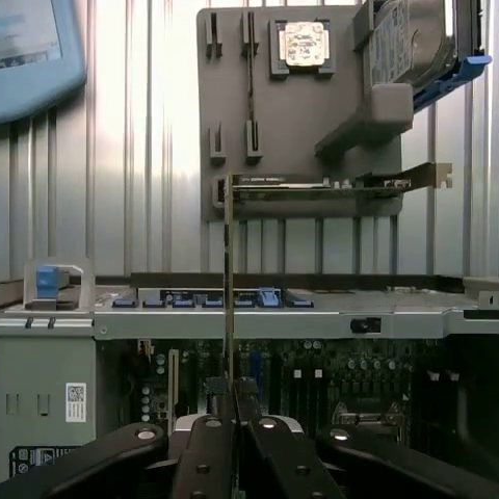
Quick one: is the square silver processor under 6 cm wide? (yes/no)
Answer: yes
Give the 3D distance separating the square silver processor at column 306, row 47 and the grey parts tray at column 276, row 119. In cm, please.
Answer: 7.4
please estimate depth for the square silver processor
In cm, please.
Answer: 40.3
